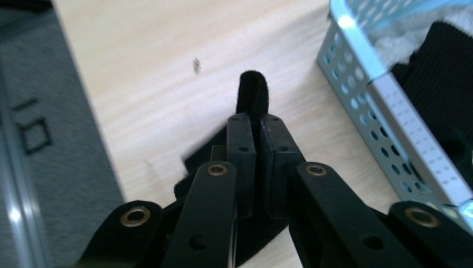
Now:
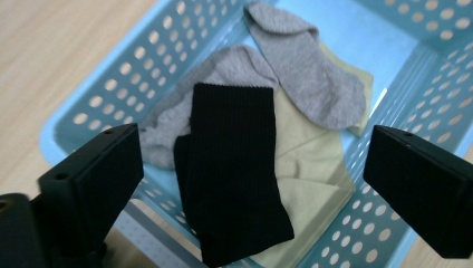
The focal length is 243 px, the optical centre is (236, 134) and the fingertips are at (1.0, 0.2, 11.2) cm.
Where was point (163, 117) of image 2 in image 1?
[384, 41]
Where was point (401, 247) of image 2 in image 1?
out of view
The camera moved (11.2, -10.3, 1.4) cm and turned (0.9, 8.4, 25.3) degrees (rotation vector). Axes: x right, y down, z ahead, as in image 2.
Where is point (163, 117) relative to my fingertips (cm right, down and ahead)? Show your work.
Same point in image 1: (384, 41)
Lens distortion: small
With the camera's turn undone = (384, 41) rotated by (-0.9, -8.4, -25.3) degrees = (291, 7)
Disparity in x = 291 − 163 = 128 px
Pixels from centre = 291 − 236 = 55 px
Depth = (focal length × move right − pixels from centre × move ahead) / disparity = (243 × 11.2 − 55 × 1.4) / 128 = (2721.6 − 77) / 128 = 2644.6 / 128 = 20.7 cm
Right of the camera = (x − centre x) × depth / focal length = (163 − 236) × 20.7 / 243 = -6.2 cm
Down from the camera = (y − centre y) × depth / focal length = (117 − 134) × 20.7 / 243 = -1.4 cm
Offset = (right, down, depth) − fingertips = (-6.2, -1.4, 20.7) − (1.0, 0.2, 11.2) = (-7.2, -1.6, 9.5) cm
Would the fingertips close on that exact spot? no
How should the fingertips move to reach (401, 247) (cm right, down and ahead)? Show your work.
Same point in image 1: out of view, so can't triangulate
Estimated depth ≈ 13.1 cm
Right of the camera ≈ 9.0 cm
Down from the camera ≈ 6.2 cm
Offset = (right, down, depth) − fingertips = (9.0, 6.2, 13.1) − (1.0, 0.2, 11.2) = (8.0, 6.0, 1.9) cm
Would the fingertips close on that exact spot? no
